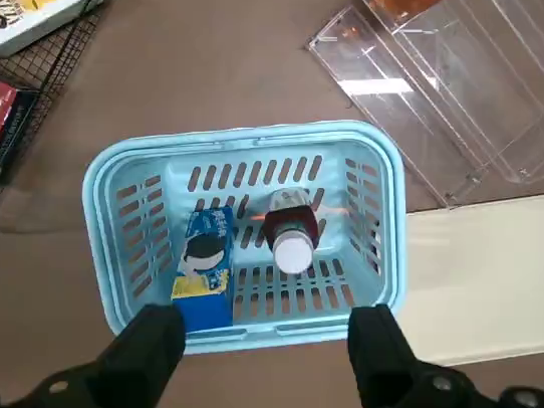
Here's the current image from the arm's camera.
For a 2 inches opening, is the white cap at 292,247 narrow enough?
[A] Yes [B] No
=> A
